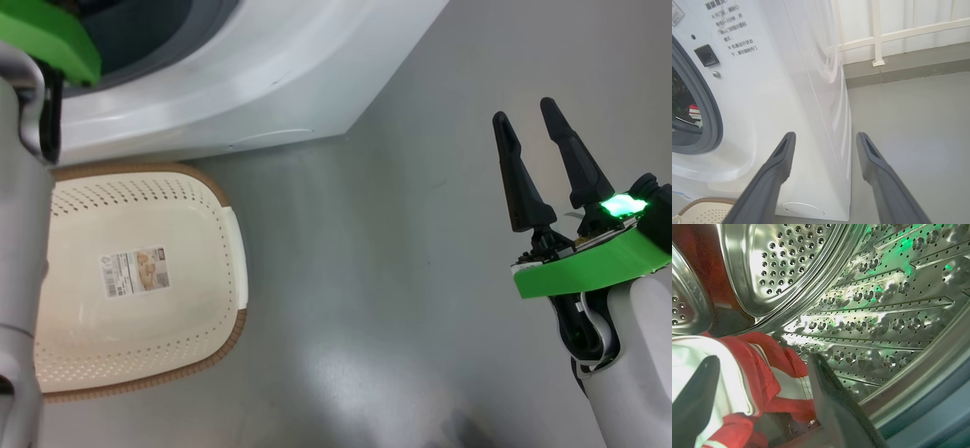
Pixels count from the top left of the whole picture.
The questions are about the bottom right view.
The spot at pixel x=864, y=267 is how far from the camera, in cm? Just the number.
27.8
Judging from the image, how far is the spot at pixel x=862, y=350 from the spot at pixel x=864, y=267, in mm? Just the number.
99
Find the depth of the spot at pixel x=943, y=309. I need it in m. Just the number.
0.206
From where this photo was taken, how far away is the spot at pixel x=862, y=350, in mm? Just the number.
247
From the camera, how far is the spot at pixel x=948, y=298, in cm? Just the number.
20.4
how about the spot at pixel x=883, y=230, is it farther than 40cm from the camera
No
